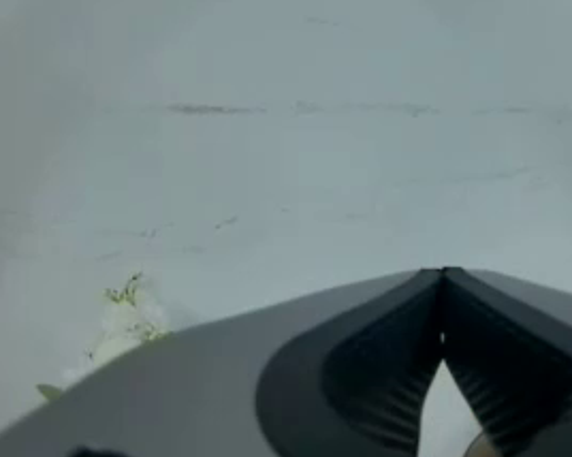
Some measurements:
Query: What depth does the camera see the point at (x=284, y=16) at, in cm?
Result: Estimated at 33.9 centimeters.
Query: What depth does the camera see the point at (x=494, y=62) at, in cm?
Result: Estimated at 36.7 centimeters.
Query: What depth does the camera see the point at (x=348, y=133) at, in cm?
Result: Estimated at 39.1 centimeters.
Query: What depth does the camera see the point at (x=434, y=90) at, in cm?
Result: Estimated at 37.8 centimeters.
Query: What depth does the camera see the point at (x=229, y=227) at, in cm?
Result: Estimated at 41.9 centimeters.
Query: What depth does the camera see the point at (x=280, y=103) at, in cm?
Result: Estimated at 37.4 centimeters.
